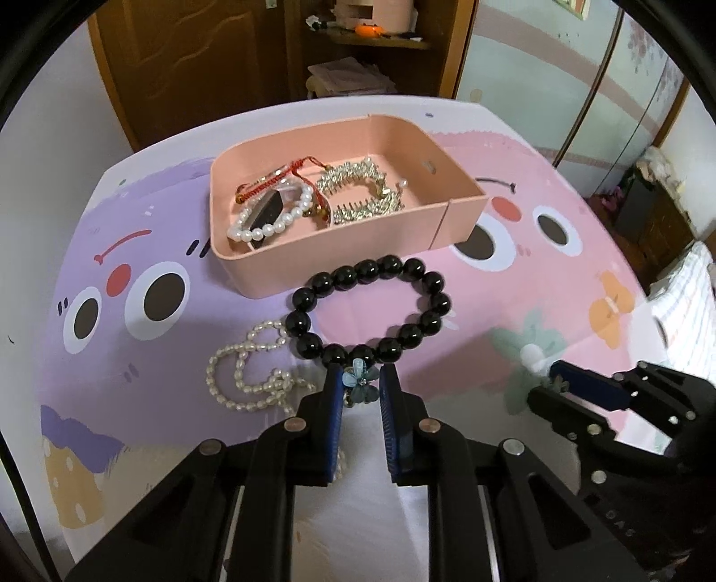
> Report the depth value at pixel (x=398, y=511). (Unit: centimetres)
12 centimetres, roughly.
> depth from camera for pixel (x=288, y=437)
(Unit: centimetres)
Approximately 7 centimetres.
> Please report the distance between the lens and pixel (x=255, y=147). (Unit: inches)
Roughly 8 inches.
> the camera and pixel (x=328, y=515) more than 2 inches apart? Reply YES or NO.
YES.
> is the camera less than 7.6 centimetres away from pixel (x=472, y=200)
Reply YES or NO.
NO.
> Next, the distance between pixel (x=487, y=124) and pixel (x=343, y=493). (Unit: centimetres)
48 centimetres or so.
